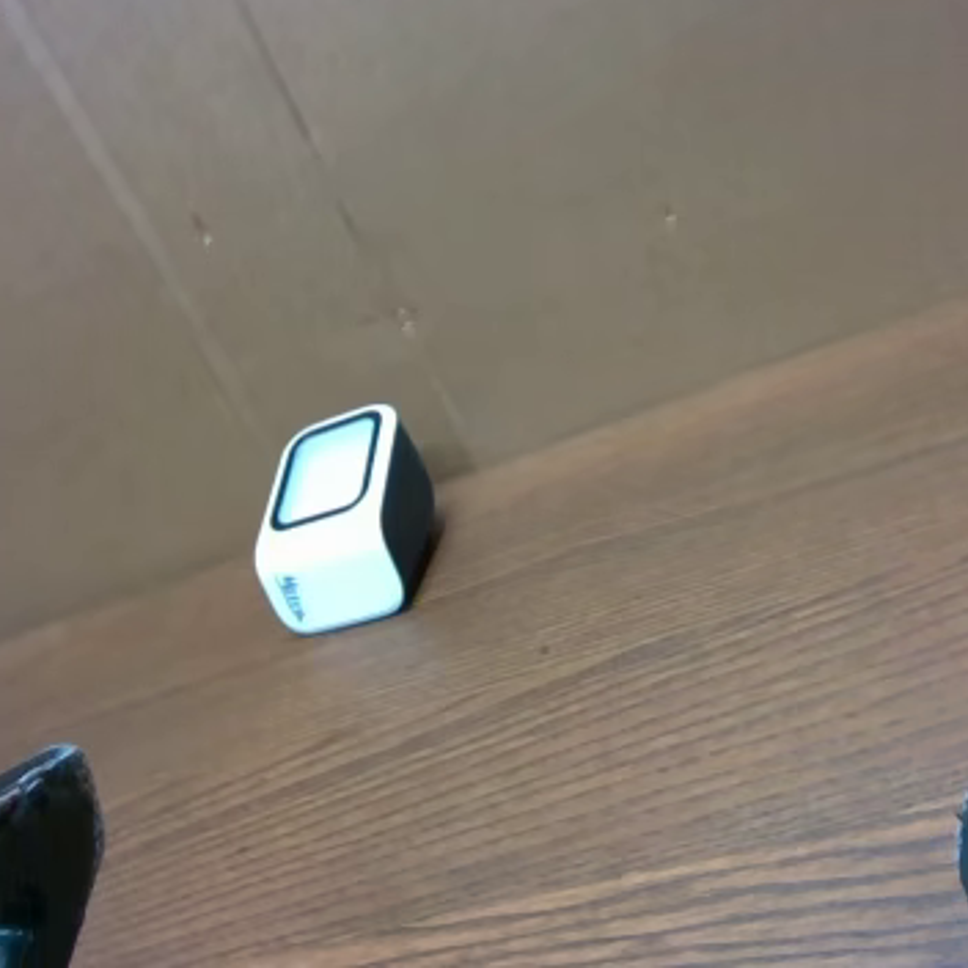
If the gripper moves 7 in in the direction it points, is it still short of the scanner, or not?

yes

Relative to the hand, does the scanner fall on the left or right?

left

